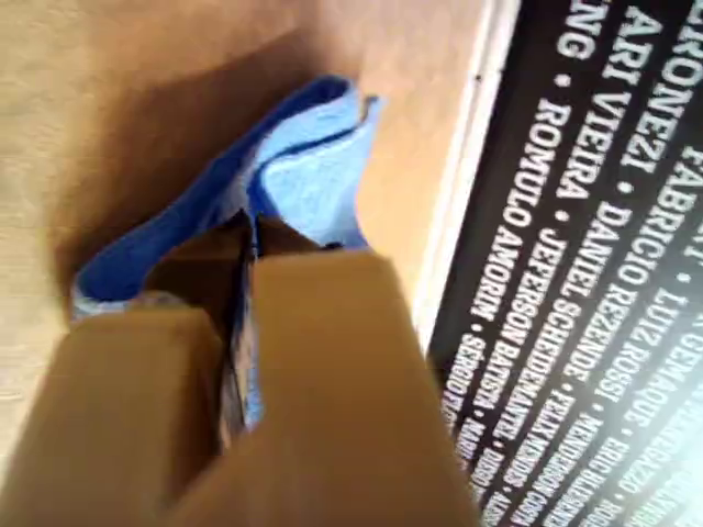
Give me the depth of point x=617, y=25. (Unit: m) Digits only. 0.486
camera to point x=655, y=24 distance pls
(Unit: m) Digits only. 0.473
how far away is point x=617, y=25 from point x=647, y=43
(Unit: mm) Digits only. 28
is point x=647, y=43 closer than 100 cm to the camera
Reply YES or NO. YES
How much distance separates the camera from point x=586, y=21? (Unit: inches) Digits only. 19.5
